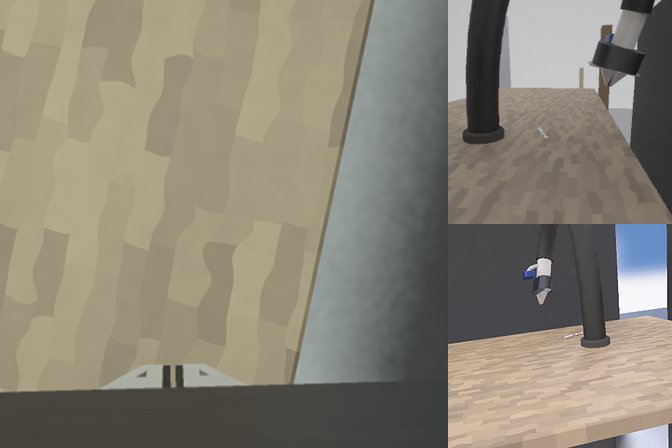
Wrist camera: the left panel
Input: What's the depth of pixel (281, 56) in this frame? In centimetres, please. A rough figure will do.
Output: 22 cm
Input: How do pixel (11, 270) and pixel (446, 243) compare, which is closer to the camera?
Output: Pixel (11, 270)
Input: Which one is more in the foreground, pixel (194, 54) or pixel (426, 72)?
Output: Pixel (194, 54)
